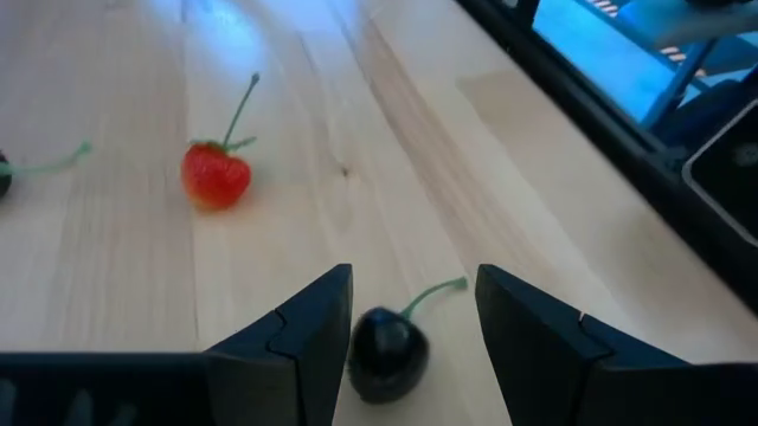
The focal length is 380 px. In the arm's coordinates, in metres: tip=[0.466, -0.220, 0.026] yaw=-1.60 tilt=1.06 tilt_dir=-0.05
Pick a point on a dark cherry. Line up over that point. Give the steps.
Dark cherry: at (387, 359)
Spot straight below the gripper: (410, 324)
Gap right in the image ~ -0.008 m
Gap up in the image ~ -0.018 m
Image right, in the arm's axes = (cos(yaw), sin(yaw)) = (cos(-1.60), sin(-1.60)) = (-0.029, -1.000)
Image up, in the arm's axes = (-sin(yaw), cos(yaw)) = (1.000, -0.029)
Move = gap right * image right + gap up * image up = -0.008 * (-0.029, -1.000) + (-0.018) * (1.000, -0.029) = (-0.018, 0.009) m
Goal = tip + move = (0.466, -0.220) + (-0.018, 0.009) = (0.448, -0.211) m
Distance to move = sqrt((-0.018)**2 + 0.009**2) = 0.02012 m
Lined up before the move (within 0.02 m)? 0.02012 >= 0.02, so no
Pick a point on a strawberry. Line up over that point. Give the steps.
Strawberry: at (217, 173)
Spot straight below the gripper: (410, 324)
Gap right in the image ~ -0.076 m
Gap up in the image ~ 0.055 m
Image right, in the arm's axes = (cos(yaw), sin(yaw)) = (cos(-1.60), sin(-1.60)) = (-0.029, -1.000)
Image up, in the arm's axes = (-sin(yaw), cos(yaw)) = (1.000, -0.029)
Move = gap right * image right + gap up * image up = -0.076 * (-0.029, -1.000) + 0.055 * (1.000, -0.029) = (0.057, 0.074) m
Goal = tip + move = (0.466, -0.220) + (0.057, 0.074) = (0.523, -0.146) m
Distance to move = sqrt(0.057**2 + 0.074**2) = 0.093 m
Lined up before the move (within 0.02 m)? 0.093 >= 0.02, so no
